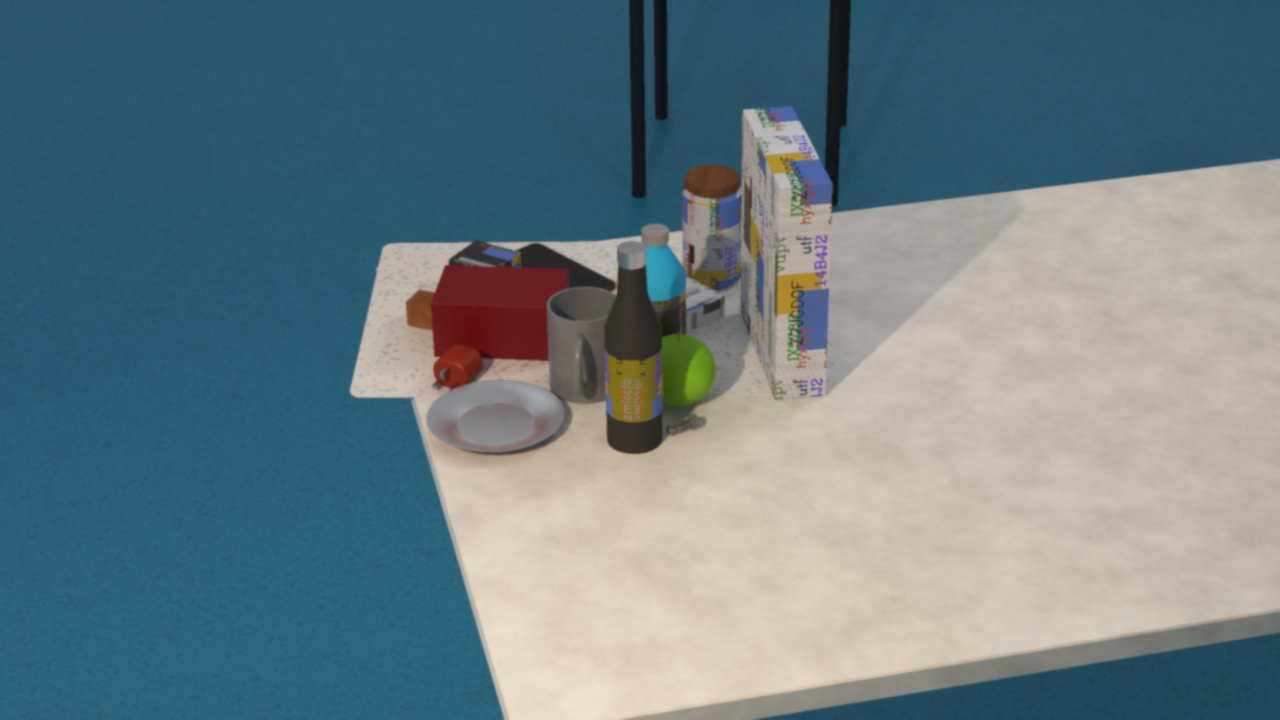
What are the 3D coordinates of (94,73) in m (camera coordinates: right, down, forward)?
(-1.223, -0.642, 5.038)

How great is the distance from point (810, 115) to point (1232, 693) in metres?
2.011

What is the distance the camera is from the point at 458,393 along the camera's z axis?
2.472 metres

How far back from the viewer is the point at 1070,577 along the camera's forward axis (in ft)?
7.164

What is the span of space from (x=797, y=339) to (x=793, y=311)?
0.036m

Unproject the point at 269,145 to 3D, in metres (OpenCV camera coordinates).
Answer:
(-0.774, -0.448, 4.693)

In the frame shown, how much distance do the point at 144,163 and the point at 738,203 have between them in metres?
2.287

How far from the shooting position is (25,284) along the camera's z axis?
13.692 feet

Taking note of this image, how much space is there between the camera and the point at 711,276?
2.682 m

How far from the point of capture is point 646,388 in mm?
2348

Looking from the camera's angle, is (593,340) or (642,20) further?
(642,20)

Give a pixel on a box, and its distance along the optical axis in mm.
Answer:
(785, 251), 2384 mm

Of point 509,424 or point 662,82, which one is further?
point 662,82

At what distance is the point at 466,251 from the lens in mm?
2681

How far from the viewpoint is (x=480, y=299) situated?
253.9cm

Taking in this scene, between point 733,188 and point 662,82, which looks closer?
point 733,188

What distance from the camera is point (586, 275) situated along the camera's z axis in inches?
106.97

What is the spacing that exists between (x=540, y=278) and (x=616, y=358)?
0.279 metres

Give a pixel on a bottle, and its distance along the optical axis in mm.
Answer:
[633, 359], 2327 mm
